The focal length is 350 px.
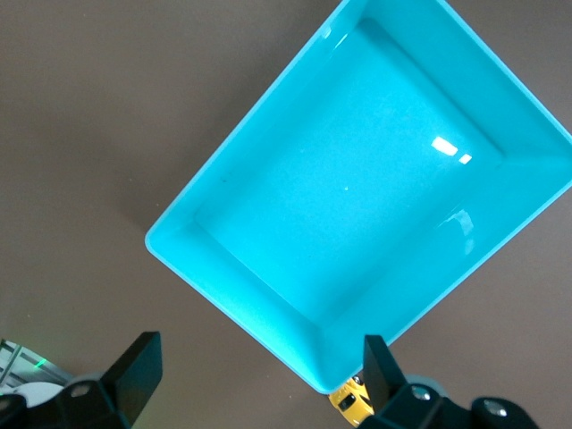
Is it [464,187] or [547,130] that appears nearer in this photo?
[547,130]

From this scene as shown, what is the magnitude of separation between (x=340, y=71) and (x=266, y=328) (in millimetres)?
281

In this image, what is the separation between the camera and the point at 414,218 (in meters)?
0.399

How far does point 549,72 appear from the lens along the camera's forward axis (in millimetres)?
358

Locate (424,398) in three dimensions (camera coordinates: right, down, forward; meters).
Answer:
(0.040, 0.053, 0.100)

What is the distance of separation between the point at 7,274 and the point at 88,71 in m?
0.287

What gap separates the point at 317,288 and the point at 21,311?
39.9 centimetres

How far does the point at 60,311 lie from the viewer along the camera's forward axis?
1.505ft

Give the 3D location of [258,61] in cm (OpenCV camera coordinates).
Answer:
(-3.2, -16.7, 37.2)

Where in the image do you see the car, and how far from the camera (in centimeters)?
(351, 399), 43.1 centimeters

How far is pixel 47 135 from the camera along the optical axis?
40.4cm

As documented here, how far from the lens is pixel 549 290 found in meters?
0.412

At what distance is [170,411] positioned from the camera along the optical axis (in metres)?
0.487

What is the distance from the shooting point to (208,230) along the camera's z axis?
0.417m

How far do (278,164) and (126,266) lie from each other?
23.4 centimetres

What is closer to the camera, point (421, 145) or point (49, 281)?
point (421, 145)

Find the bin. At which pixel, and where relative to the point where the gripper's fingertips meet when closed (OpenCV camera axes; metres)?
(268, 331), offset (-0.009, 0.058, 0.188)

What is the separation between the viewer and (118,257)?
0.435 meters

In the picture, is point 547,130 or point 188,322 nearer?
point 547,130
